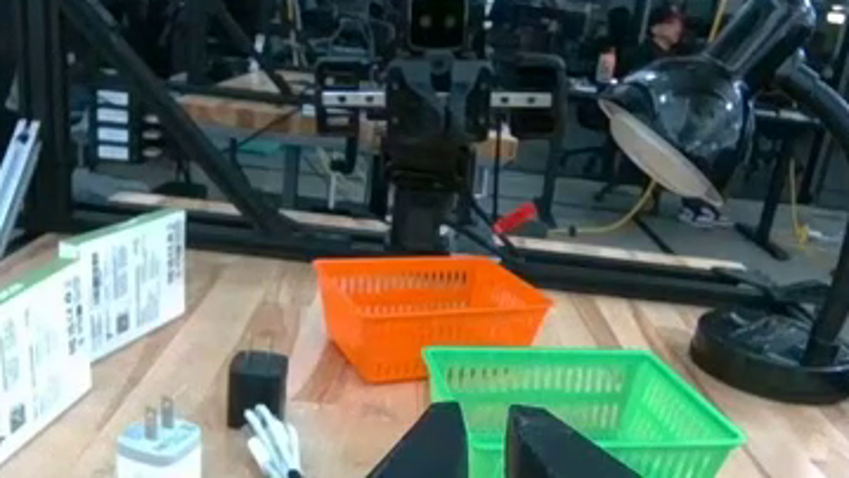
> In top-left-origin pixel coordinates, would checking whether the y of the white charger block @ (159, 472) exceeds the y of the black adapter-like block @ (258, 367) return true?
Yes
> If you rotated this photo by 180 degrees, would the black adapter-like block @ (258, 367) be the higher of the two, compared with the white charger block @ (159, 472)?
No
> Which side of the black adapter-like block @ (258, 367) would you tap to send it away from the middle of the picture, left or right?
Right
